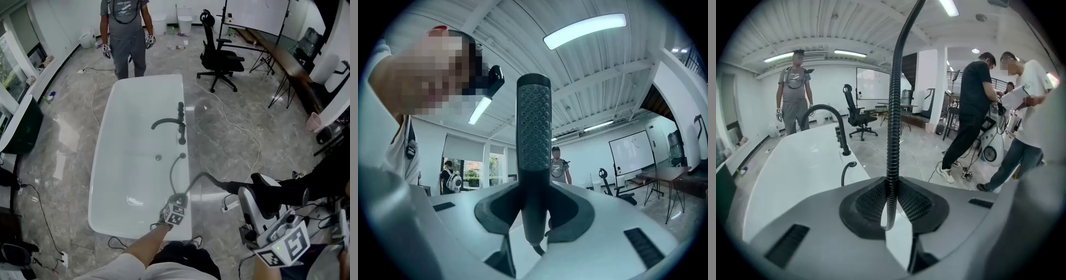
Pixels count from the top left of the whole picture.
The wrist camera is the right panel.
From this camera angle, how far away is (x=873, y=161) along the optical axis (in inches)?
46.75

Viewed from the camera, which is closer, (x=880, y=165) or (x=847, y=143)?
(x=880, y=165)

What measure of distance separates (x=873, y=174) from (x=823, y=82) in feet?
13.465

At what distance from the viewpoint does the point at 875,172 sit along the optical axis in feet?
3.309

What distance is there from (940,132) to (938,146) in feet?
2.552

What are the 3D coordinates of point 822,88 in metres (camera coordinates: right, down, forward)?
(-2.894, -2.091, 2.561)

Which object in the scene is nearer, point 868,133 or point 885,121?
point 868,133

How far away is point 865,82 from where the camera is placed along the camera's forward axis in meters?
1.961

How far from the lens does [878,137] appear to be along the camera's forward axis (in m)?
1.886

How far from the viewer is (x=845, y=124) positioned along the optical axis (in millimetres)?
2640

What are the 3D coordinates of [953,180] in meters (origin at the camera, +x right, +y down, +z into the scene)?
(0.816, 0.554, 0.861)

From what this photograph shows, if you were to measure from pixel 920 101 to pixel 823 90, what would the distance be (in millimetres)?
3998

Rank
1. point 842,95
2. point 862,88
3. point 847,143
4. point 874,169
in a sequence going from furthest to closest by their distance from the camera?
point 842,95 > point 862,88 > point 847,143 > point 874,169

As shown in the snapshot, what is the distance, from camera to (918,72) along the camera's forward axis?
2.284 meters

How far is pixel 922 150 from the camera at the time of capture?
1487 mm

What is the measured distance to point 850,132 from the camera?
208.3 centimetres

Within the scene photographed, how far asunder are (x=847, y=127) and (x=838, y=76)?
2.615m
